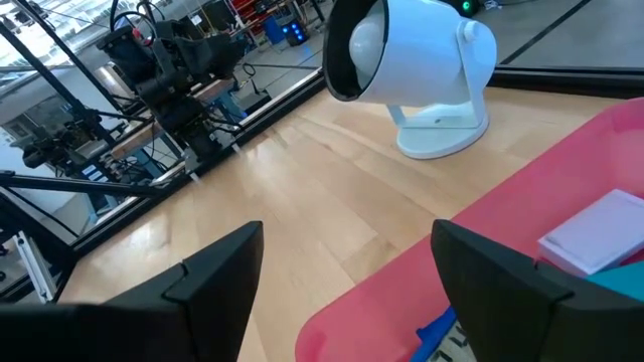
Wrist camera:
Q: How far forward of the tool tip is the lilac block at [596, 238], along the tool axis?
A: 7.2 cm
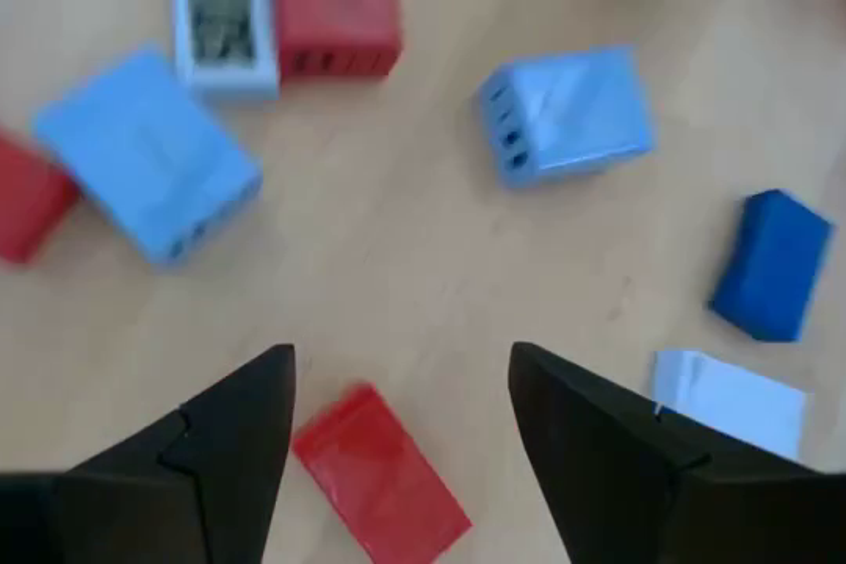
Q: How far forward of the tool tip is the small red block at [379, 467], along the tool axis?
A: 4.3 cm
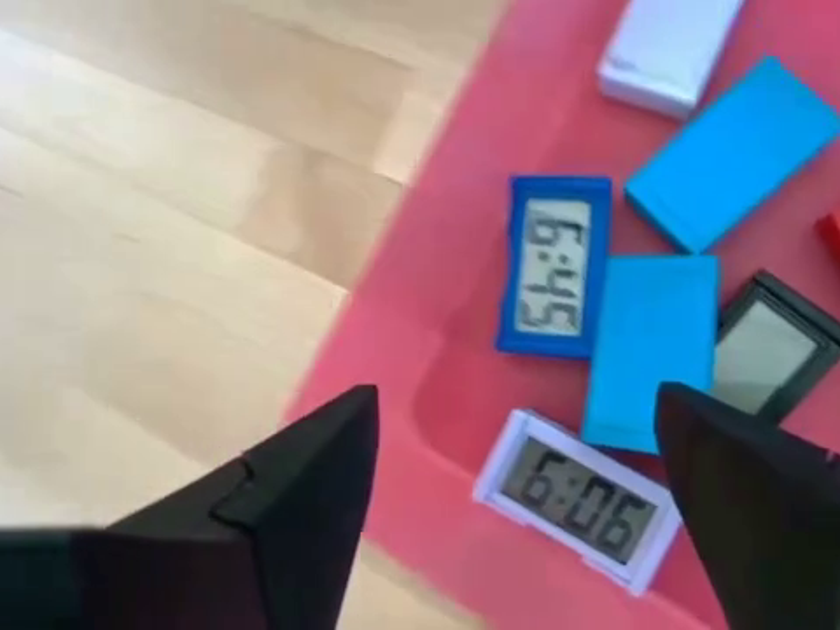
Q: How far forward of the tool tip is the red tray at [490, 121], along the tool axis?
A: 13.8 cm
